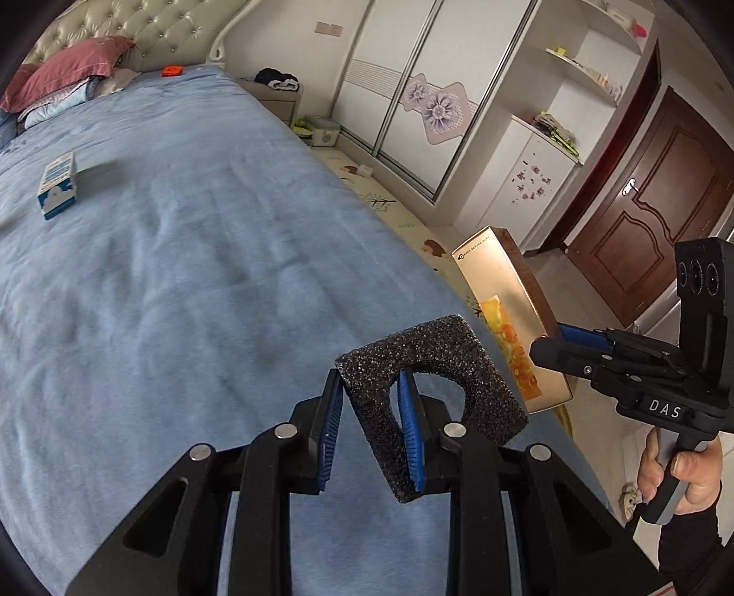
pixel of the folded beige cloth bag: Folded beige cloth bag not found
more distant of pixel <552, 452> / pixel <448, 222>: Pixel <448, 222>
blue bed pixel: <183, 285>
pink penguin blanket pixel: Not in this picture
